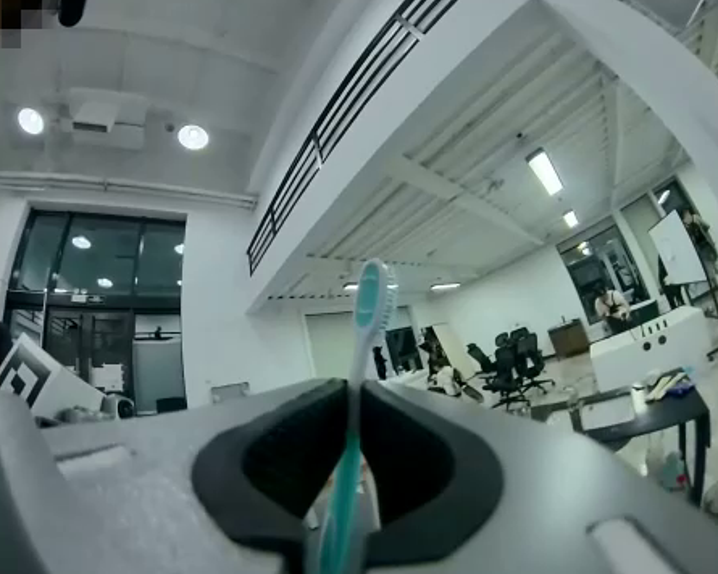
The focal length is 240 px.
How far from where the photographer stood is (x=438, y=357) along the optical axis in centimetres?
564.4

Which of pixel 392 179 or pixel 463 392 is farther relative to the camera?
pixel 463 392

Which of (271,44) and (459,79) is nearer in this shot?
(459,79)

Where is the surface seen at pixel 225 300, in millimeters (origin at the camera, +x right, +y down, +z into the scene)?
(-2557, 303, 4305)

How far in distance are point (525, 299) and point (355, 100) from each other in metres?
5.525

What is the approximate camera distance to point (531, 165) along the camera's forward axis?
177.9 centimetres

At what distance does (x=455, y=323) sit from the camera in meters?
6.519

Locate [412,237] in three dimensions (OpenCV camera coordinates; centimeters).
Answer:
(80.1, -72.9, 352.0)

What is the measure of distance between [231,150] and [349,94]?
12.919ft

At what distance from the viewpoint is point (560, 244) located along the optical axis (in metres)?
4.647

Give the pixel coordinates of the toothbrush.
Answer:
(365, 318)

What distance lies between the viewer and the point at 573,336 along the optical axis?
4.257 m

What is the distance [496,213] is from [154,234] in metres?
6.246

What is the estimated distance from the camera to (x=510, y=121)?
1.629m

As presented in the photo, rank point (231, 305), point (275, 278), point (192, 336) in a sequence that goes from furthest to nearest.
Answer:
1. point (231, 305)
2. point (192, 336)
3. point (275, 278)

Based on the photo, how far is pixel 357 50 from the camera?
1.999 m

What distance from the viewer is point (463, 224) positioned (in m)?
3.473

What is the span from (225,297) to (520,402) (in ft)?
17.763
